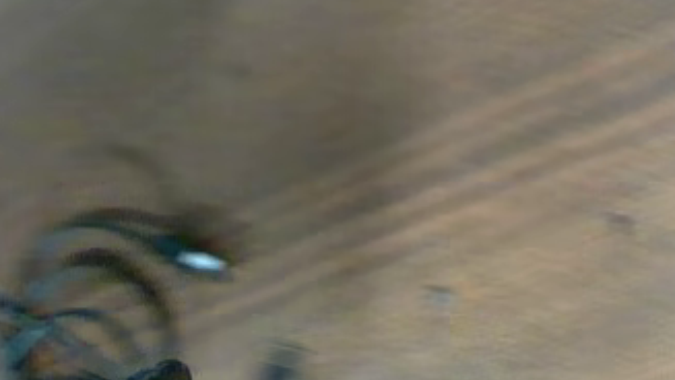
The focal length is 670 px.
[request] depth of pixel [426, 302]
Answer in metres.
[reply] 0.227 metres.
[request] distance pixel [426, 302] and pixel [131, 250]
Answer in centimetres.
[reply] 12.5 centimetres.
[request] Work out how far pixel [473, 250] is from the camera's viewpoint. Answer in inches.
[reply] 8.6 inches.
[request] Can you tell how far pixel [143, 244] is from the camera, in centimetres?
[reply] 28.1 centimetres.
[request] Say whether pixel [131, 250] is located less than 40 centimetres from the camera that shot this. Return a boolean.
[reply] True
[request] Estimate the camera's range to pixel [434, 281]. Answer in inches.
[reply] 8.9 inches.
